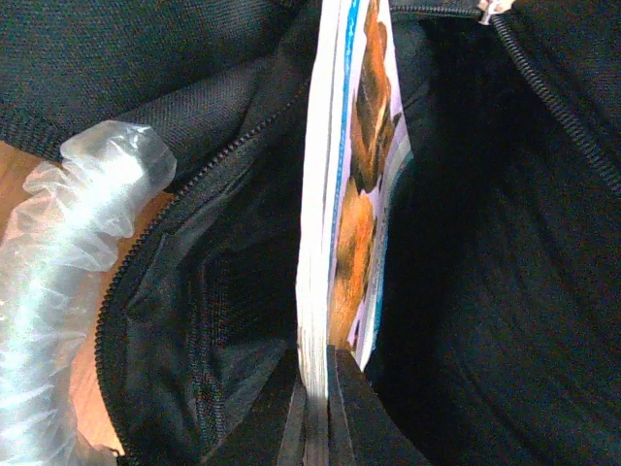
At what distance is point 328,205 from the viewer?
8.0 centimetres

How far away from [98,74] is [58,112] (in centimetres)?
1.8

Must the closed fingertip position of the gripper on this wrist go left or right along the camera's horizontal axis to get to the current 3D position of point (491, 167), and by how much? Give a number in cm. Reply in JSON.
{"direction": "right", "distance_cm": 10.9}

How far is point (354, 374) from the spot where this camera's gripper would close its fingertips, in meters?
0.02

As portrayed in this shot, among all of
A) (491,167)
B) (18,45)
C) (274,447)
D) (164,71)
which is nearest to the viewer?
(274,447)

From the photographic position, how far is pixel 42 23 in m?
0.11

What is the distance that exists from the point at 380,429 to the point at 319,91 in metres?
0.06

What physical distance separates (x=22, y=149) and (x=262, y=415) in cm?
11.9

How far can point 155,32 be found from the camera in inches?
5.24

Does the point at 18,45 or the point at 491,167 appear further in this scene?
the point at 491,167

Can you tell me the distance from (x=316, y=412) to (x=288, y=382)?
0.01 m

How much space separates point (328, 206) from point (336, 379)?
3.5 centimetres

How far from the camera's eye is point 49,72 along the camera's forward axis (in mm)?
119

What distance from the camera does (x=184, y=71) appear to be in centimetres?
14.6

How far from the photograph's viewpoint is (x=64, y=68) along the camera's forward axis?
0.398ft

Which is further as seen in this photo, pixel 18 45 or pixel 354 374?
pixel 18 45

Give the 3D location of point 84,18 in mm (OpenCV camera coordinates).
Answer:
(-71, -67, 119)

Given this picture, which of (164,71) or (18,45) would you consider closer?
(18,45)

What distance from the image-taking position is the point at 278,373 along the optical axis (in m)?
0.08

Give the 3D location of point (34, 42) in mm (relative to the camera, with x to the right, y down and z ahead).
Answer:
(-83, -57, 113)

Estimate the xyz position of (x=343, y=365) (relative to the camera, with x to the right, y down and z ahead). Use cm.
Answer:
(0.7, 2.8, 8.0)

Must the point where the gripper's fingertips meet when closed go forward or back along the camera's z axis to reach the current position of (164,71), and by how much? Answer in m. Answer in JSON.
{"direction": "forward", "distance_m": 0.046}

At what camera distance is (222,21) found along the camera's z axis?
0.474 ft

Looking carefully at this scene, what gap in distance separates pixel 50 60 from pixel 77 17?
1.6 centimetres

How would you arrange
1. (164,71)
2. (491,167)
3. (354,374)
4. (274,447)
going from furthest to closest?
(491,167) > (164,71) > (354,374) > (274,447)

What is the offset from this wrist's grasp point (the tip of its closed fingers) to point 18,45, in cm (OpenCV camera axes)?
(-8.7, -8.9, 1.6)

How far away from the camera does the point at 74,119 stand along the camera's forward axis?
0.424ft
